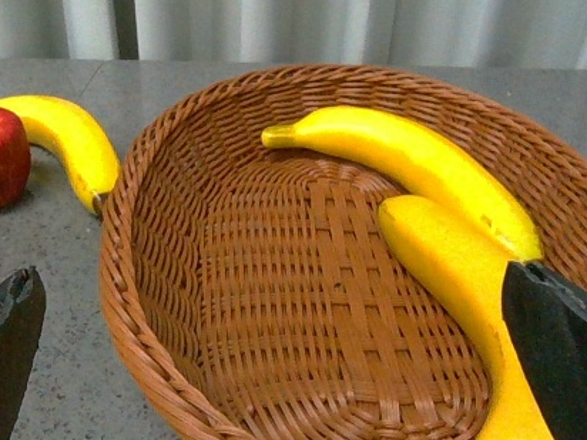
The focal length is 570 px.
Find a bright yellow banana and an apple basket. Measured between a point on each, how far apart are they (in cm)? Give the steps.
Bright yellow banana: pixel (391, 144), depth ≈ 37.7 cm
Apple basket: pixel (271, 329), depth ≈ 28.2 cm
Offset across the image ≈ 13.0 cm
Depth offset = 37.7 - 28.2 = 9.5 cm
Straight-line distance = √(offset across the image² + depth offset²) = √(13.0² + 9.5²) = 16.1 cm
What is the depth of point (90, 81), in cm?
58.4
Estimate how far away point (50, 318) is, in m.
0.302
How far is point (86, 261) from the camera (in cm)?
34.1
